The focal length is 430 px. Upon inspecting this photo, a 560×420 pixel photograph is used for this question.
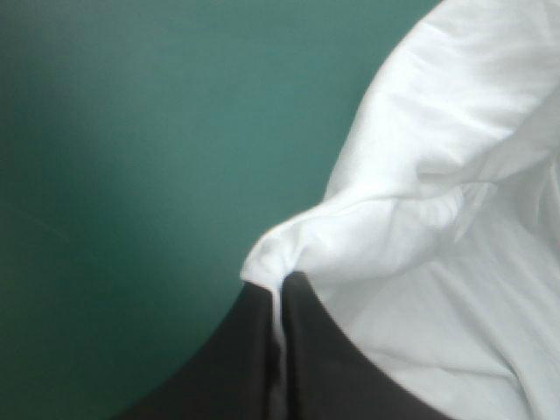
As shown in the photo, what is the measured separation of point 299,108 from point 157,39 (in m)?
0.163

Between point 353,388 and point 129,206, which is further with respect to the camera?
point 129,206

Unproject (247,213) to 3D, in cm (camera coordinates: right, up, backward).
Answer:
(-2.6, -2.3, -38.3)

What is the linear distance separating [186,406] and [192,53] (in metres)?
0.420

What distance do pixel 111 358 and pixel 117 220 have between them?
11.1 cm

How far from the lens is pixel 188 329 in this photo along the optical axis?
349 mm

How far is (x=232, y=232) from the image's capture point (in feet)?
1.236

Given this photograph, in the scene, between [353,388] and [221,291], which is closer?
[353,388]

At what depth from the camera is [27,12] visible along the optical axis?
44.9 cm

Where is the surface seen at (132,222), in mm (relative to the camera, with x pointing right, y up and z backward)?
(-125, -30, -377)

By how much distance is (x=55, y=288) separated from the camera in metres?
0.358

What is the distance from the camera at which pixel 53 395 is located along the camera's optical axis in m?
0.332

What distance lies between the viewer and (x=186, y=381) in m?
0.068

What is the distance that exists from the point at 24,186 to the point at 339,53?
0.325m

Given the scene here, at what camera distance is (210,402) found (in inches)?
2.44

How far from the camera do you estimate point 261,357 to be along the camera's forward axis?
77 mm

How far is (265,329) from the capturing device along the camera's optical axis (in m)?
0.089

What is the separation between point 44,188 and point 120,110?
9.8 cm

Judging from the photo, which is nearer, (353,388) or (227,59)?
(353,388)

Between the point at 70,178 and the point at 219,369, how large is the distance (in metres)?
0.366

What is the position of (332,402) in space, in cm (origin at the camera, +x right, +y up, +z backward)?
(0.8, -3.0, -6.2)
